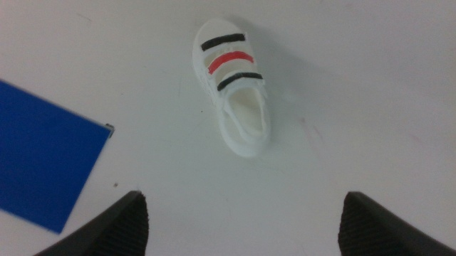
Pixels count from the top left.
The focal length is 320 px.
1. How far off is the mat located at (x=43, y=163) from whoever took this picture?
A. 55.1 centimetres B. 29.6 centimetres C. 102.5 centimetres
B
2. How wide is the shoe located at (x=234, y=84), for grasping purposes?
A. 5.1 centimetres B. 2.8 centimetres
A
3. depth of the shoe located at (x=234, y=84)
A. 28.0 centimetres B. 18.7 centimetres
A
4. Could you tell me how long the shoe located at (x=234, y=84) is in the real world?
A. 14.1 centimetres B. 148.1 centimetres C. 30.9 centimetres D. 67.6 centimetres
A
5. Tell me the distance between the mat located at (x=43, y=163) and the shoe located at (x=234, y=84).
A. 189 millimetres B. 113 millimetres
A
